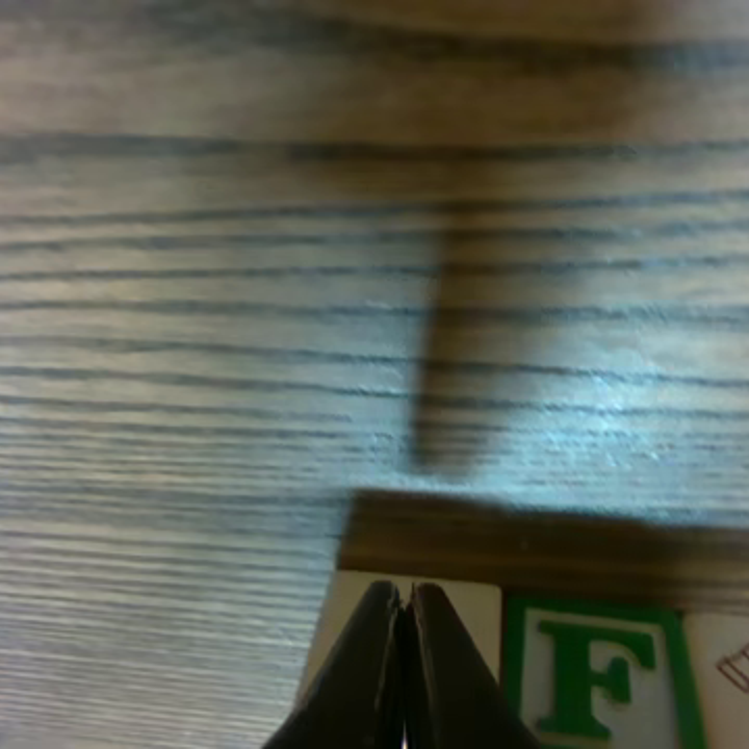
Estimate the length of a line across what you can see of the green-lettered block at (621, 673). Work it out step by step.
Actual size ≈ 2.9 cm
Edges: (504, 673), (691, 673)
Size in pixels = 691 − 504 = 187 px
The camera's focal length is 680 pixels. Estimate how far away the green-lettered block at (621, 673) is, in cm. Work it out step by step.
Distance = focal length × actual size ÷ size in pixels = 680 × 2.9 ÷ 187 = 10.5 cm
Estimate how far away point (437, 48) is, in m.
0.073
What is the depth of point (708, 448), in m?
0.097
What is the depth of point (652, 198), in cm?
7.9
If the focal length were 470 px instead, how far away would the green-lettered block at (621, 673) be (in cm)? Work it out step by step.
Distance = focal length × actual size ÷ size in pixels = 470 × 2.9 ÷ 187 = 7.3 cm
